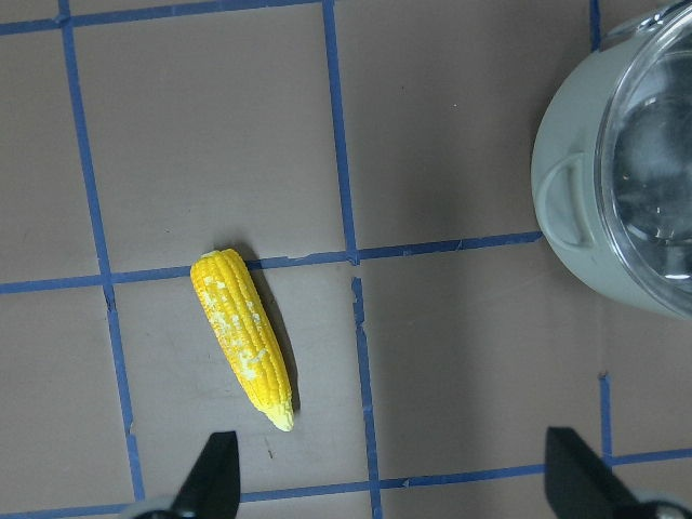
If the photo were flipped upside down, which of the lid or the corn would end up nearer the top edge? Answer: the corn
Tearing strips off a print of this image starting at its bottom, which of the lid or the corn is torn away first? Answer: the corn
Suppose this picture is shown in an ordinary, unmirrored preview. Does the corn appear on the right or left side of the lid? Answer: left
Would a left-to-right scan of this photo reach the lid before the corn? Answer: no
